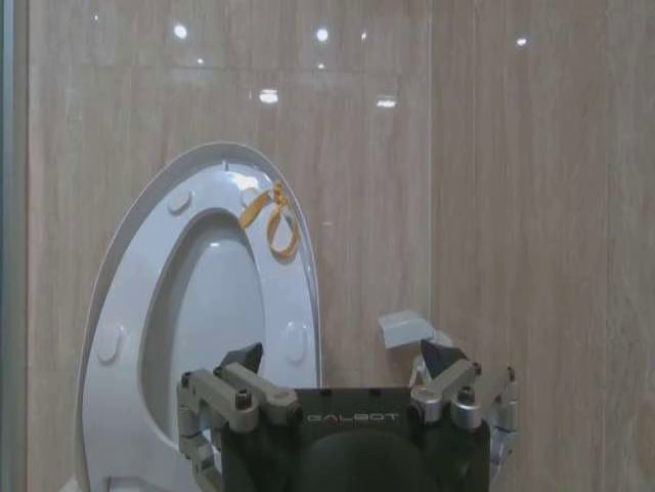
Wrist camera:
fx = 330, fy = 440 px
The depth of the spot at pixel (598, 118) is 330 millimetres.
distance from the spot at pixel (598, 118) to the raised lid @ (220, 308) is roughly 574 millimetres
When the spot at pixel (534, 188) and the raised lid @ (220, 308) are compared by camera distance, the farther is the raised lid @ (220, 308).
Out of the spot at pixel (308, 140) and the spot at pixel (592, 428), closest to the camera is the spot at pixel (592, 428).
The segment joining the spot at pixel (308, 140) and the spot at pixel (592, 428) has a length of 724 millimetres.
From where the picture was taken, the spot at pixel (505, 228) is about 506 millimetres away.
The direct distance between the spot at pixel (534, 188) and the spot at pixel (439, 212) works out to 372 millimetres.
Going straight from the spot at pixel (505, 228) to the spot at pixel (158, 46) covers 896 millimetres.
